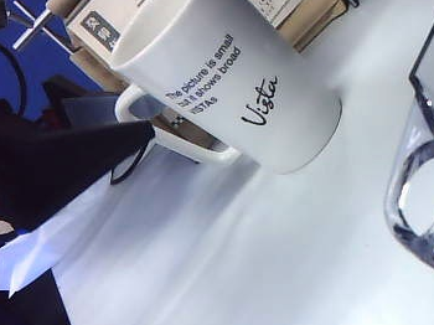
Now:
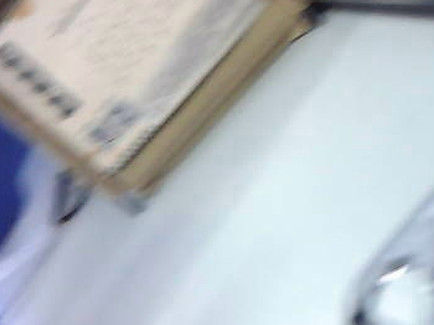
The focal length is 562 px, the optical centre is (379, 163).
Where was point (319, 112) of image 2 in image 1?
[359, 66]
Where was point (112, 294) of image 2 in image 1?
[173, 225]
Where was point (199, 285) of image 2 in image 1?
[258, 203]
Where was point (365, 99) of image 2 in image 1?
[398, 52]
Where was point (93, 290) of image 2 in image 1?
[153, 227]
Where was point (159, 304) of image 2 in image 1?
[221, 223]
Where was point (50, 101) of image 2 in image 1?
hidden
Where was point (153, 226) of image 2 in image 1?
[209, 171]
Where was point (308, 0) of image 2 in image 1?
out of view
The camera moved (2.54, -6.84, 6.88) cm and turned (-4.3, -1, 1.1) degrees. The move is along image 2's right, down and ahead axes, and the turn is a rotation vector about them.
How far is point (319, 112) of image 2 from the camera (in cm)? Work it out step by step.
Match in image 1: (359, 66)
Lens distortion: small
With the camera's turn undone = (359, 66) rotated by (4.3, 1, -1.1) degrees = (366, 22)
Parallax in y = 22 - 112 = -90 px
Pixels from centre = 22 - 163 = -141 px
Depth = (focal length · move down - pixels from centre · move ahead) / parallax = (562 · (-6.84) - (-141) · 6.88) / (-90) = (-3844.08 - (-970.08)) / (-90) = -2874 / (-90) = 31.9 cm
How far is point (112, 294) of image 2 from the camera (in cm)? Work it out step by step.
Match in image 1: (173, 225)
Lens distortion: small
With the camera's turn undone = (173, 225) rotated by (4.3, 1, -1.1) degrees = (186, 186)
Parallax in y = 186 - 294 = -108 px
Pixels from centre = 186 - 163 = 23 px
Depth = (focal length · move down - pixels from centre · move ahead) / parallax = (562 · (-6.84) - 23 · 6.88) / (-108) = (-3844.08 - 158.24) / (-108) = -4002.32 / (-108) = 37.1 cm
